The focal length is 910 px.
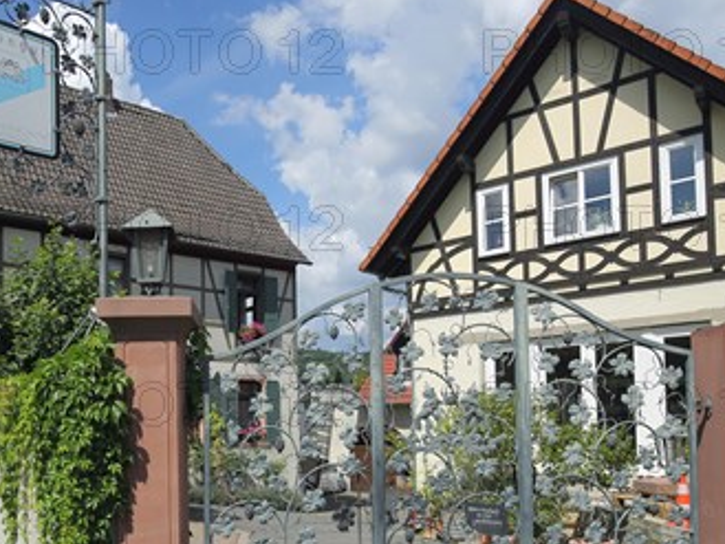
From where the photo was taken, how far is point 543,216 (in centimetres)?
1394

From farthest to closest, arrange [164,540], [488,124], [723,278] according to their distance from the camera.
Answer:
[488,124] > [723,278] > [164,540]

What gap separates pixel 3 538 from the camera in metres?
6.62

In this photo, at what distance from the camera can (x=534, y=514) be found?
6374mm

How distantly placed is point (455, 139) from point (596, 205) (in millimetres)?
2586

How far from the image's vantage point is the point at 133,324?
5.56 metres

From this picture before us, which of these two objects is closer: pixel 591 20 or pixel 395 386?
pixel 395 386

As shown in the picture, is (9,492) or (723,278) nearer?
(9,492)

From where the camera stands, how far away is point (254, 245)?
84.7ft

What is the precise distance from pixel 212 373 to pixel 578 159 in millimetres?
9122

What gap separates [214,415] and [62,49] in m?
3.62

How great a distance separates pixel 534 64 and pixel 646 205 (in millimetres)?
2963

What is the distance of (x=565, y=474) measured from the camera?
604 centimetres

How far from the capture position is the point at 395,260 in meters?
16.0

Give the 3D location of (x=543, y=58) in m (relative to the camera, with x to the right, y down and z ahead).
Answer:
(2.71, -3.25, 14.31)

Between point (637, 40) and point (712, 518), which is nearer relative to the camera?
point (712, 518)

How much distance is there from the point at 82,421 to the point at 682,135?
9776mm

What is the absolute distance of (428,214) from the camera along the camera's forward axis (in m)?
15.6

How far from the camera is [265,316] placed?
83.5ft

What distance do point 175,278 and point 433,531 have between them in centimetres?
1794

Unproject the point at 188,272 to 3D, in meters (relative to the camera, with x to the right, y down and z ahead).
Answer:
(-4.61, 0.00, 23.72)

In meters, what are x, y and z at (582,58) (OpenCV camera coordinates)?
(3.20, -3.13, 13.87)

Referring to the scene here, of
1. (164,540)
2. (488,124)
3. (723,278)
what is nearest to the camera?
(164,540)
